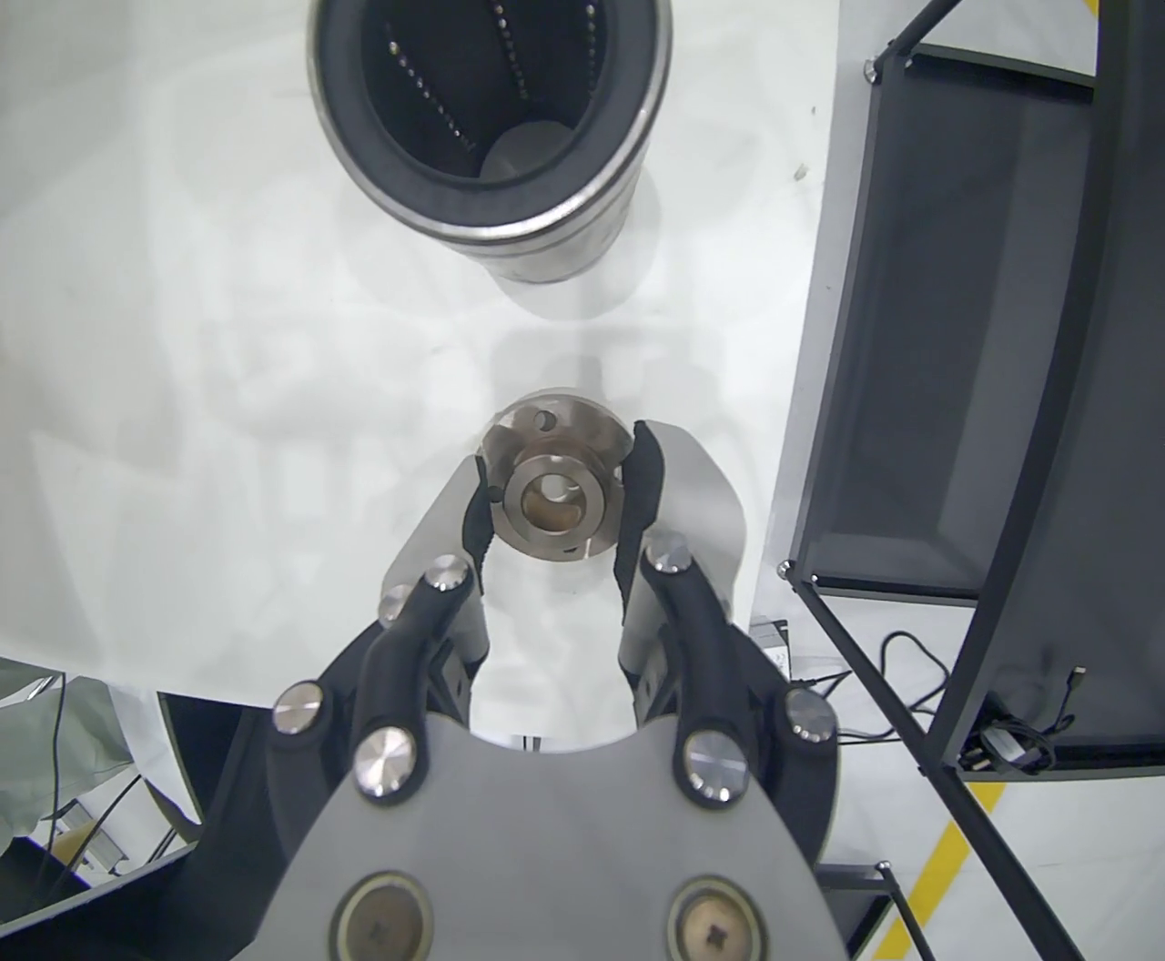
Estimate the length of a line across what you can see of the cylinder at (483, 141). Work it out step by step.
Real size ≈ 4.6 cm
Edge pixels: (329, 141), (646, 141)
Size in the image = 646 − 329 = 317 px
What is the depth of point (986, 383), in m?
0.62
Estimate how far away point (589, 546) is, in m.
0.12
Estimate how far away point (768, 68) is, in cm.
10.6
